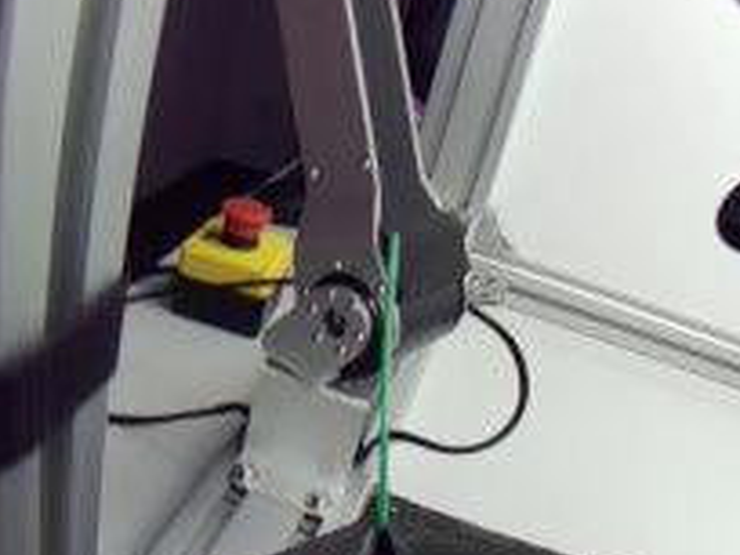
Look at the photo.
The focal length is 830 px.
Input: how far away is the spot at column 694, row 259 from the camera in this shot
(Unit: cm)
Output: About 76.0 cm.
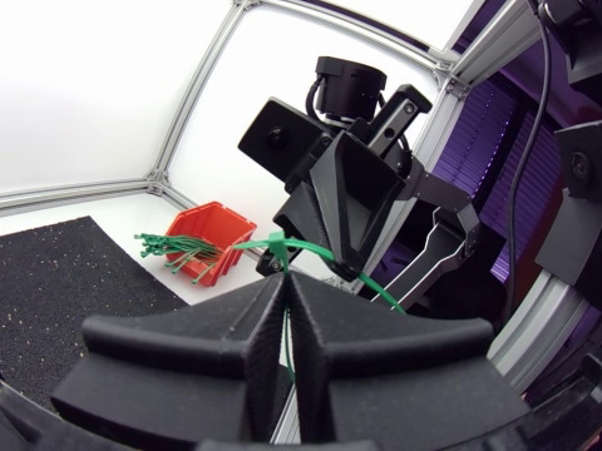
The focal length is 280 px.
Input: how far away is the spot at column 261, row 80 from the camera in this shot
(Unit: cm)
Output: About 78.8 cm.
